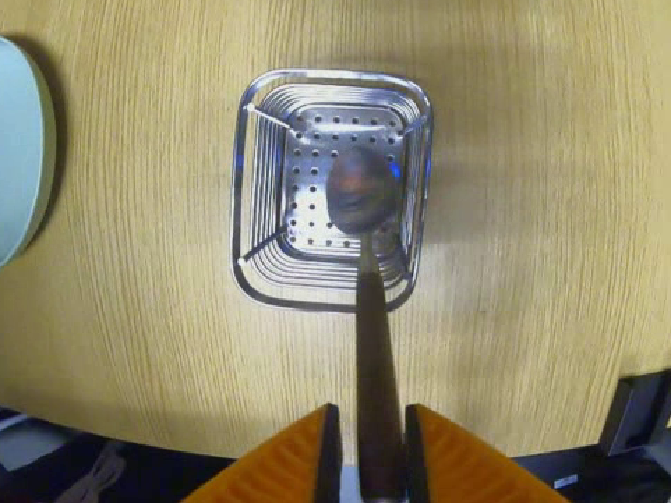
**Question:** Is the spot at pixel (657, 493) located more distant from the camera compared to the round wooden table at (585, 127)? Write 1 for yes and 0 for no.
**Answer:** 1

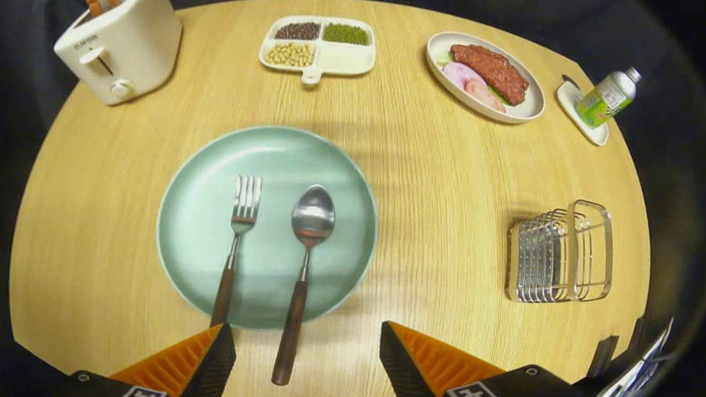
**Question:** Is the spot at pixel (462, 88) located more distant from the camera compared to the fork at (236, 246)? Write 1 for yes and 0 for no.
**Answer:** 1

